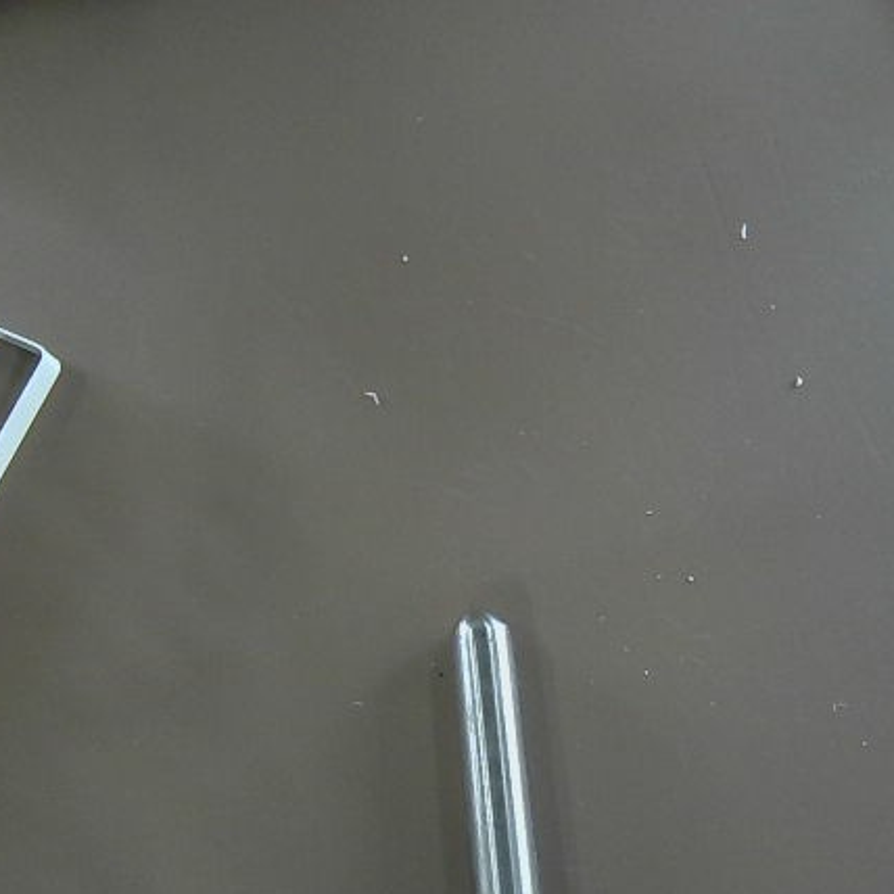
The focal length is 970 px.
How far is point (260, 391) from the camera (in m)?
0.40
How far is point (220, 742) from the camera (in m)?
0.37
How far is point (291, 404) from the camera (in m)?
0.40
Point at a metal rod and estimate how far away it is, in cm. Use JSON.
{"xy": [489, 690], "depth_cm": 36.7}
